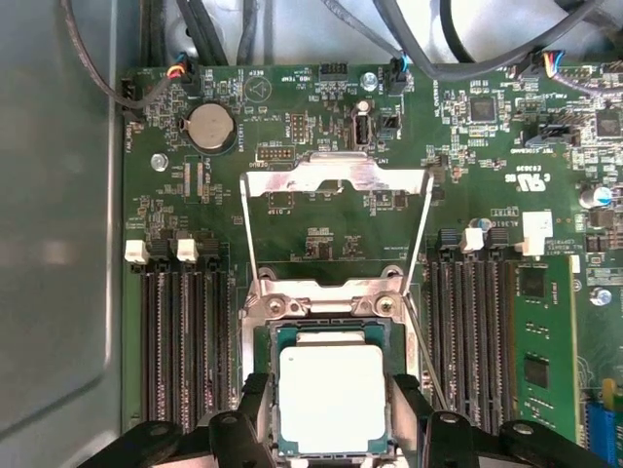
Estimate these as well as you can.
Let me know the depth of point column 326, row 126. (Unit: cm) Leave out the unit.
17.3
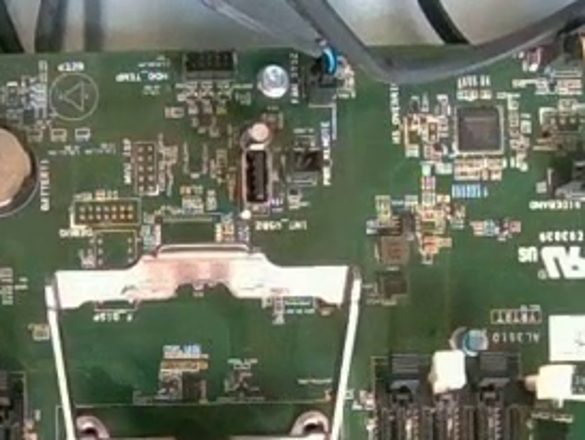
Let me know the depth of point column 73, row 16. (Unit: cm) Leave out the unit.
23.5
